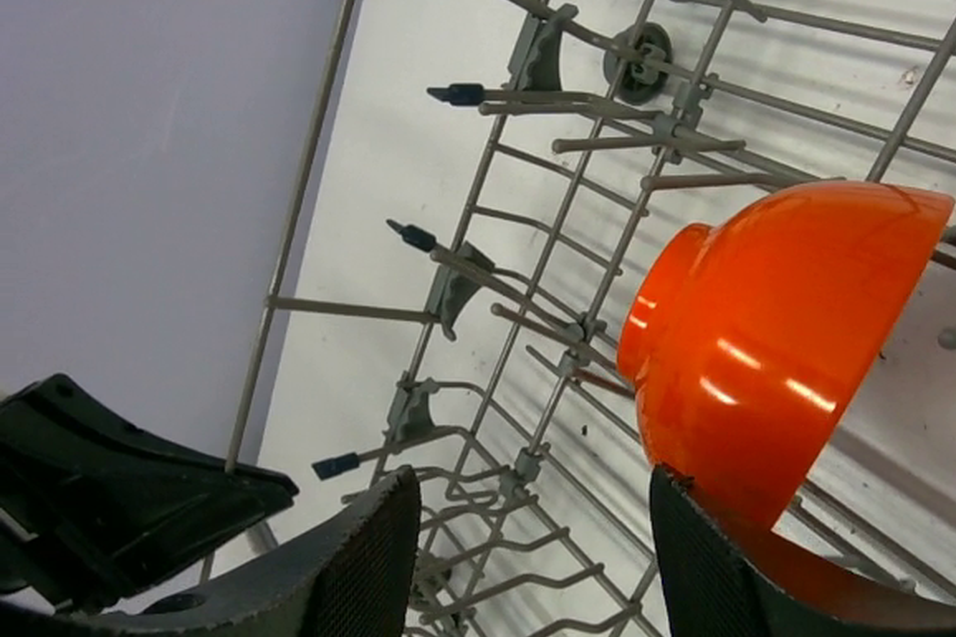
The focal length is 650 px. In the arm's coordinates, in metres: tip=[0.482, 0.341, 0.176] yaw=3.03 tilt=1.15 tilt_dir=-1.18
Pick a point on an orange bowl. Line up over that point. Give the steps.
Orange bowl: pixel (779, 351)
Where the gripper would land: (839, 445)
Gap right in the picture ≈ 0.048 m (as if seen from straight overhead; perspective puts the point's pixel left of the landing spot)
Gap up in the picture ≈ 0.024 m
Picture right, in the arm's axes = (cos(yaw), sin(yaw)) = (cos(3.03), sin(3.03)) = (-0.994, 0.111)
Picture up, in the arm's axes = (-sin(yaw), cos(yaw)) = (-0.111, -0.994)
Move = gap right · picture right + gap up · picture up = 0.048 · (-0.994, 0.111) + 0.024 · (-0.111, -0.994) = (-0.050, -0.019) m
New position = tip + move = (0.482, 0.341) + (-0.050, -0.019) = (0.432, 0.322) m
Length of the move = √((-0.050)² + (-0.019)²) = 0.053 m
Lined up before the move (within 0.02 m)? 0.053 ≥ 0.02, so no
